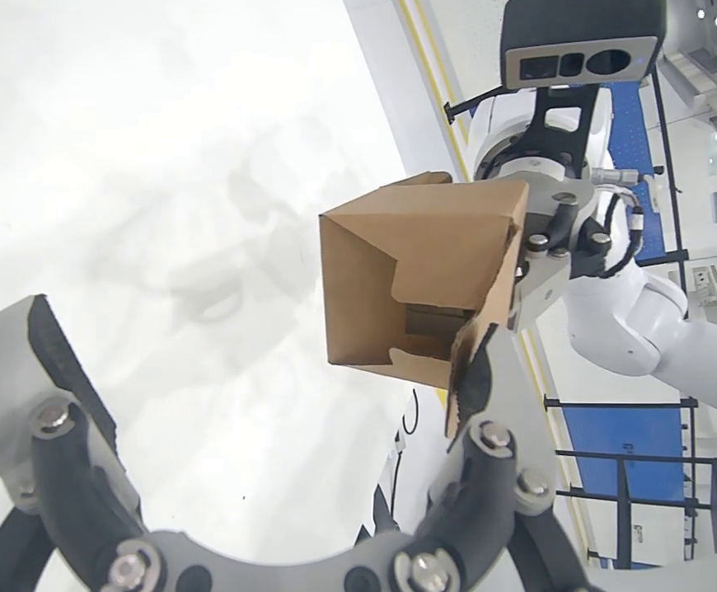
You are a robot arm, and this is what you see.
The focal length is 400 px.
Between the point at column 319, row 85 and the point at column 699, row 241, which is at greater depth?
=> The point at column 699, row 241.
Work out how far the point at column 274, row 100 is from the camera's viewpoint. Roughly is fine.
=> Depth: 41 centimetres.
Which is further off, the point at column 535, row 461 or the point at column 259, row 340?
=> It would be the point at column 259, row 340.
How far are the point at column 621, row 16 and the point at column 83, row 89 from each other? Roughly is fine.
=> I get 30 centimetres.
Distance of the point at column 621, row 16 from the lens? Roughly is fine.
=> About 18 centimetres.
